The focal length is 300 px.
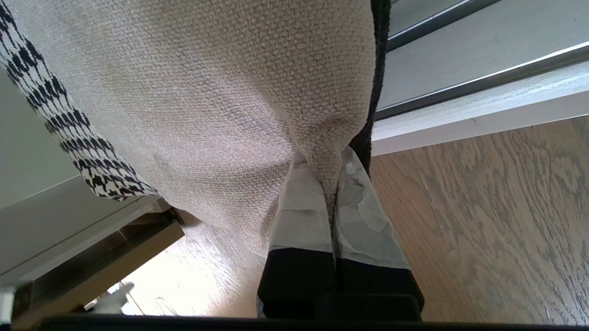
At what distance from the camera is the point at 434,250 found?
0.320 metres

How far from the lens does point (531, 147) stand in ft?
0.731

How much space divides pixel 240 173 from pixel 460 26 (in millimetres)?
142

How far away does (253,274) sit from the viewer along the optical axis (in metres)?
0.638

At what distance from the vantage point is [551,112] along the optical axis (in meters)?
0.153

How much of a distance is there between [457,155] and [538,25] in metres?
0.135

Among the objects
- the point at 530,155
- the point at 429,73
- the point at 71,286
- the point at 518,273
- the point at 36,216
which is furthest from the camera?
the point at 71,286

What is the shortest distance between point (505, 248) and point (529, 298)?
58 millimetres

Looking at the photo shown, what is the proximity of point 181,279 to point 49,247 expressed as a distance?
582 millimetres

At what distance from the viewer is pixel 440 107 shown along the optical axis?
18.5 cm

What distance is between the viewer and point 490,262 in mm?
286

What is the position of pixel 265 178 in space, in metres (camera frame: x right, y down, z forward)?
(-0.013, 0.006, 0.134)

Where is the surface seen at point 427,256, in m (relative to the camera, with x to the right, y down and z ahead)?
(0.149, 0.102, 0.329)

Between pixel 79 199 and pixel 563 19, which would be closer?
pixel 563 19

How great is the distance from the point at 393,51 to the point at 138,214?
0.600m

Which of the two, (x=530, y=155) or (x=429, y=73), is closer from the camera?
(x=429, y=73)

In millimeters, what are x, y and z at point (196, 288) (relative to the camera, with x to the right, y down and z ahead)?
(-319, 403, 959)

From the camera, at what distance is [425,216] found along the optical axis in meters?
0.308

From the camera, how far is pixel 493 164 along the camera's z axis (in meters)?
0.245

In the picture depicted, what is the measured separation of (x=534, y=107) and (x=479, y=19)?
0.056 meters

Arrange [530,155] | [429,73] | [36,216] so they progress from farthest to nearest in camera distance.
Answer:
[36,216] → [530,155] → [429,73]

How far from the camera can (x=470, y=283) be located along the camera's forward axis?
0.310m

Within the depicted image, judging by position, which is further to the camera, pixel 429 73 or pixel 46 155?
pixel 46 155
